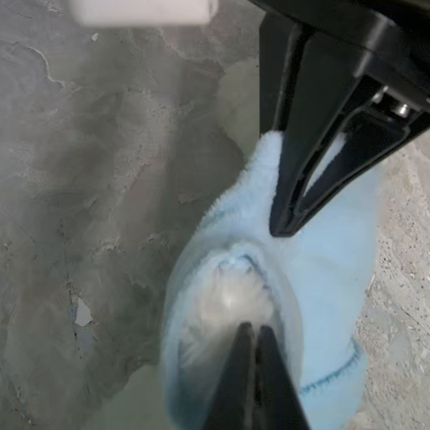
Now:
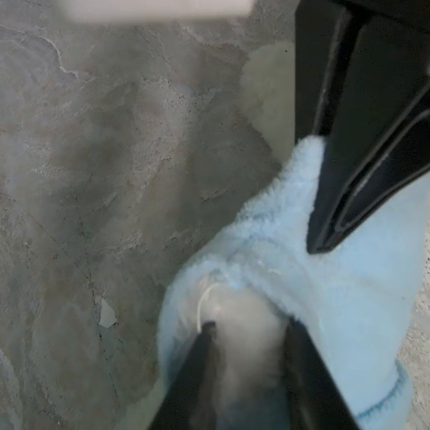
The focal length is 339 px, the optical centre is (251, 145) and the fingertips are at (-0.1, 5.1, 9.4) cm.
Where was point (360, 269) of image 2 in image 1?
[318, 251]
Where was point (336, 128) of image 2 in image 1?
[290, 124]
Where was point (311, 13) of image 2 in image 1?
[271, 28]
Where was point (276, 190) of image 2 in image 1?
[244, 179]
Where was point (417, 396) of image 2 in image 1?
[372, 386]
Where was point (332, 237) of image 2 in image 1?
[293, 222]
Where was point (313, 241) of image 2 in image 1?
[275, 224]
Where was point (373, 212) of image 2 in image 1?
[328, 200]
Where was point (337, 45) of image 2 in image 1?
[290, 54]
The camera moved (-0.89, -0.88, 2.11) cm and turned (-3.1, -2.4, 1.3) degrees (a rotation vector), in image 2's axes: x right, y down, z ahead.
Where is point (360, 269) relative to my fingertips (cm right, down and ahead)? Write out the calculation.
Match in image 1: (318, 251)
Lens distortion: small
With the camera's turn undone = (318, 251) rotated by (3.1, 2.4, -1.3) degrees = (334, 230)
Shift in y = 230 - 269 = -39 px
Pixels from centre = 230 - 145 = 85 px
Depth = (focal length * move down - pixels from centre * move ahead) / shift = (339 * (-0.88) - 85 * 2.11) / (-39) = (-298.32 - 179.35) / (-39) = -477.67 / (-39) = 12.2 cm
Right of the camera: about 3.9 cm
Down from the camera: about 4.2 cm
From the fingertips = (right, down, depth) - fingertips = (3.9, 4.2, 12.2) - (-0.1, 5.1, 9.4) = (4.0, -0.9, 2.8) cm
Between the fingers? no
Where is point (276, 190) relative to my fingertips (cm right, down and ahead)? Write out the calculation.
Match in image 1: (244, 179)
Lens distortion: small
With the camera's turn undone = (244, 179) rotated by (3.1, 2.4, -1.3) degrees = (259, 161)
Shift in y = 161 - 190 = -29 px
Pixels from centre = 161 - 145 = 16 px
Depth = (focal length * move down - pixels from centre * move ahead) / shift = (339 * (-0.88) - 16 * 2.11) / (-29) = (-298.32 - 33.76) / (-29) = -332.08 / (-29) = 11.5 cm
Right of the camera = (x - centre x) * depth / focal length = (276 - 251) * 11.5 / 339 = 0.8 cm
Down from the camera = (y - centre y) * depth / focal length = (190 - 145) * 11.5 / 339 = 1.5 cm
From the fingertips = (right, down, depth) - fingertips = (0.8, 1.5, 11.5) - (-0.1, 5.1, 9.4) = (0.9, -3.6, 2.1) cm
Between the fingers? no
